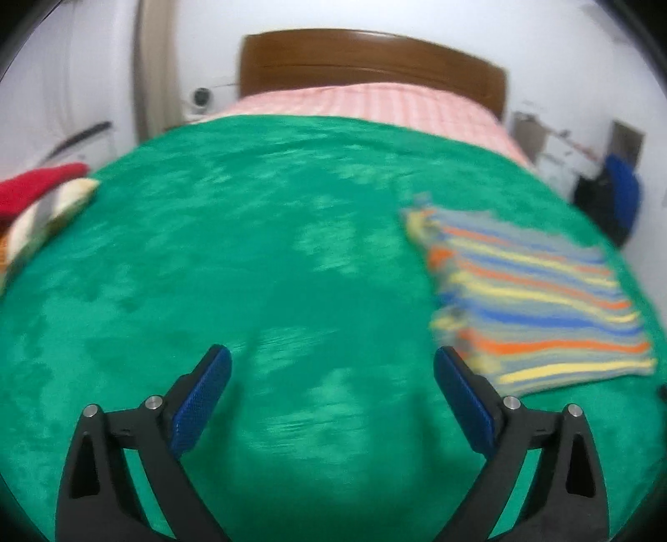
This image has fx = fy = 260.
Work out whether the point at (250, 195) or the point at (385, 314) is the more distant one.
point at (250, 195)
How far apart are the point at (355, 491) and the point at (385, 314) in real space, point to point? Measure in mm. No need to be exact.
107
How much further from the lens than the point at (355, 491) is the point at (310, 307)? Measure in mm. No need to be exact.
80
distance from camera to the point at (530, 382)? Measure in mm. No need to be exact.
112
Camera-wise, the point at (468, 339) or the point at (420, 448), which is closer?
point at (420, 448)
